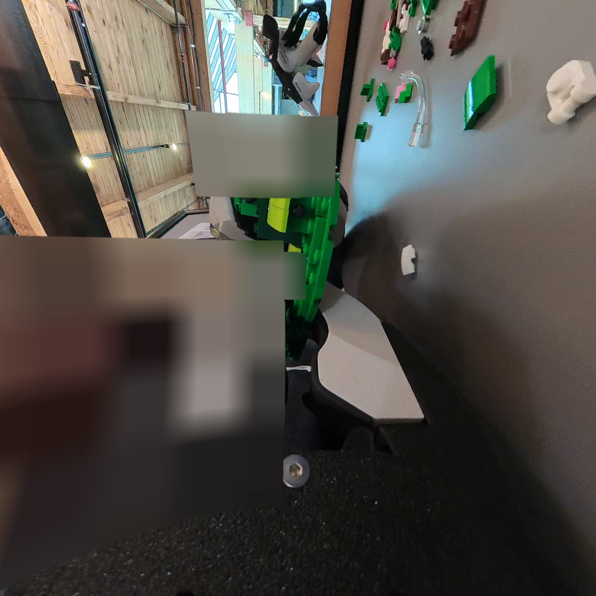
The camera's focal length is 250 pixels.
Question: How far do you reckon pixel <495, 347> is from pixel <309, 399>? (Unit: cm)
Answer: Just about 17.0 cm.

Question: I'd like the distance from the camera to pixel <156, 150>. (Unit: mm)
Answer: 4383 mm or so.

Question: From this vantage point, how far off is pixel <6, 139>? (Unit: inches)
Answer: That's 66.3 in.

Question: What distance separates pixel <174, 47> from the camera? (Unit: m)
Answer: 4.677 m or so.

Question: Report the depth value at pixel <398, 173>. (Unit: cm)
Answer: 18.5 cm.

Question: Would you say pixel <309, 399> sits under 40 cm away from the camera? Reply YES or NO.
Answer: YES

